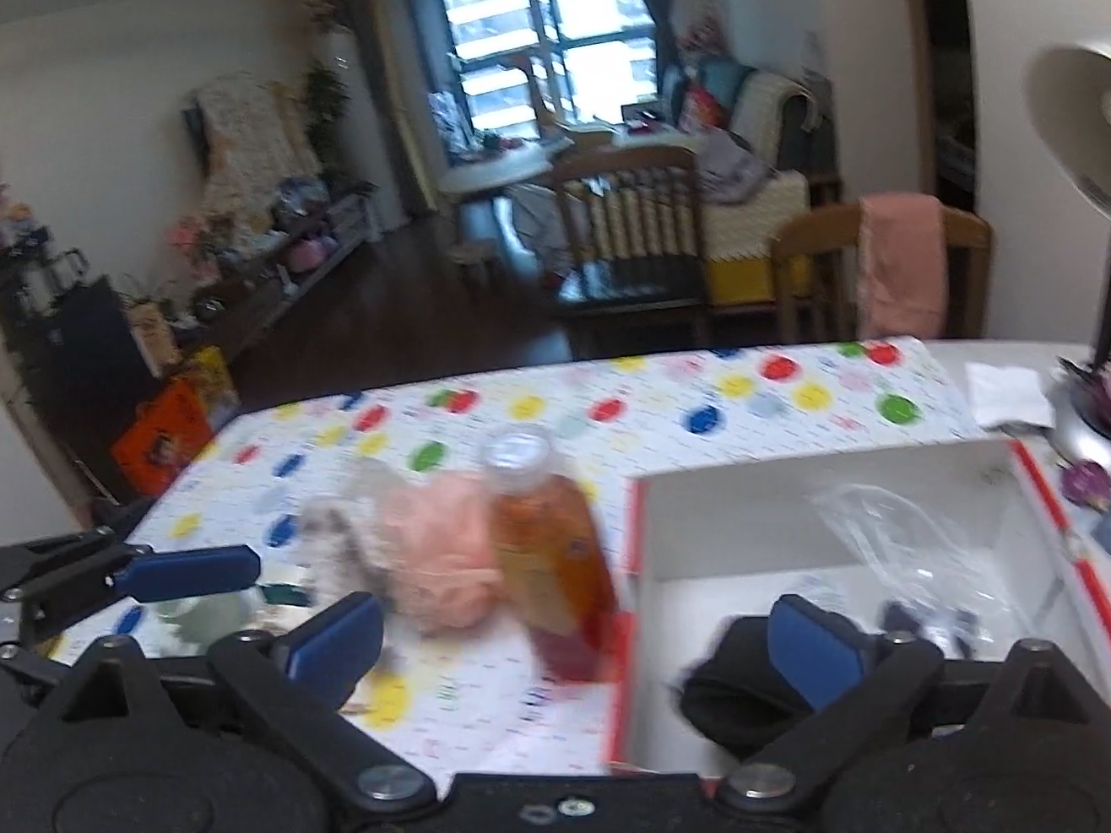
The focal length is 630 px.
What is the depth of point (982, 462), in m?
0.373
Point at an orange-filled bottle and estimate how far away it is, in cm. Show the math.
Location: (546, 546)
Opposite edges: (499, 567), (601, 540)
Size in the image = sqrt((601 - 499)^2 + (567 - 540)^2) = 106 px
Real size: about 6.0 cm
Depth = focal length * real size / size in the image = 630 * 6.0 / 106 = 35.7 cm
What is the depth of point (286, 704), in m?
0.068
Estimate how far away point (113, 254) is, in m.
2.302
